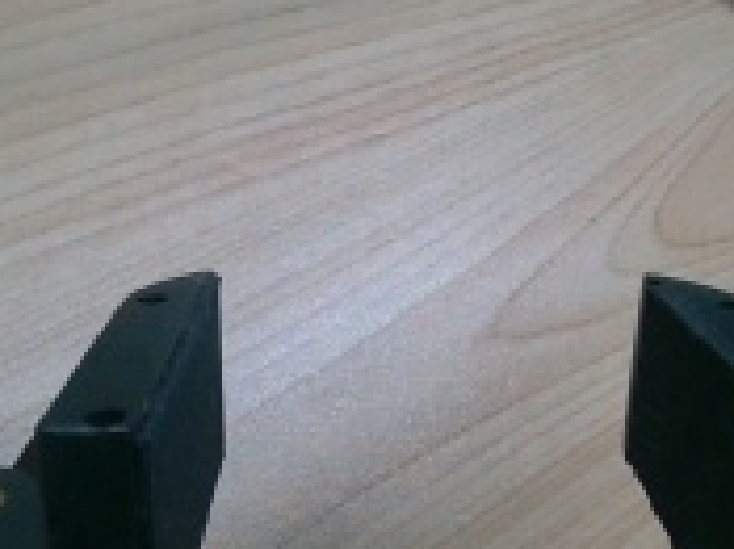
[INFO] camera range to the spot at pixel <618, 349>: 163 mm
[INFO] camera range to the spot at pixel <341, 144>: 178 mm
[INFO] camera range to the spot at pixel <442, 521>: 135 mm
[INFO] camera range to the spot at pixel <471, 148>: 186 mm
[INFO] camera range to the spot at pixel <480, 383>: 152 mm
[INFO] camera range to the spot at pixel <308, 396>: 143 mm
